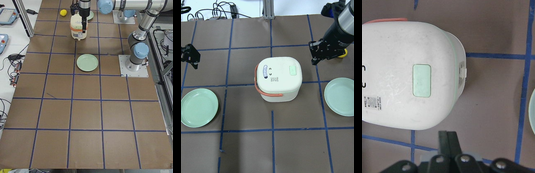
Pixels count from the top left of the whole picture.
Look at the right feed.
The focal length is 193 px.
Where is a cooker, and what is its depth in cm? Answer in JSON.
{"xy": [403, 78], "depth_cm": 26.9}
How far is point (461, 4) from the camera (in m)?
0.414
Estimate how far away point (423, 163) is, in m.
0.118
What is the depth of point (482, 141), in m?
0.439
